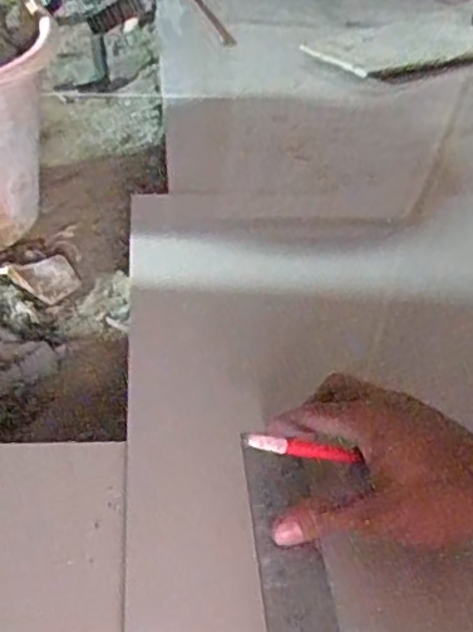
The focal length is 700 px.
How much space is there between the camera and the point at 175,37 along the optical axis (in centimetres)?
114.6

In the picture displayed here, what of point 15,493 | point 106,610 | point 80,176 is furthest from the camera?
point 80,176

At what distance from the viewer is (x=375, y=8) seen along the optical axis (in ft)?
4.01

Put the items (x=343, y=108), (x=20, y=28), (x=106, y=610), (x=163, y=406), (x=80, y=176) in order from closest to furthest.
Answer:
(x=106, y=610), (x=163, y=406), (x=20, y=28), (x=80, y=176), (x=343, y=108)

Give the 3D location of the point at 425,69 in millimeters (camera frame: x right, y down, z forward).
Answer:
(258, -331, 1039)

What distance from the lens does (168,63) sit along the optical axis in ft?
3.48

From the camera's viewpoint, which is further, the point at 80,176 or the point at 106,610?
the point at 80,176

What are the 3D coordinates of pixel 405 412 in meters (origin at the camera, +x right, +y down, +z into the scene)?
(0.100, 0.058, 0.415)

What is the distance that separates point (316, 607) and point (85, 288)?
0.41 metres

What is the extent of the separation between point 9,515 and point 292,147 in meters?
0.60

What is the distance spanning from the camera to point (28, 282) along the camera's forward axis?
672 millimetres

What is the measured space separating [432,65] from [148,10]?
0.49 m

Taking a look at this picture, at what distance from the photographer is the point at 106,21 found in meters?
1.25

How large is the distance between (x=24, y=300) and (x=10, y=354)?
0.08 m

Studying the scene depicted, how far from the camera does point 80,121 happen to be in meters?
1.00

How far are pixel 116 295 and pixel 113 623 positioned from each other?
0.37 meters

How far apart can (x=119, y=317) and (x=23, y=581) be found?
0.31 metres

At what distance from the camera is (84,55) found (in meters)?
1.15

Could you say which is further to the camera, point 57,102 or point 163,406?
point 57,102

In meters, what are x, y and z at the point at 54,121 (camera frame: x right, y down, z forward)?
(-0.248, -0.258, 0.980)

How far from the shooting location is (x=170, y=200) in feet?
2.45

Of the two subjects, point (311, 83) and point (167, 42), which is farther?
point (167, 42)

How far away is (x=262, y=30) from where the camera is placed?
1196mm
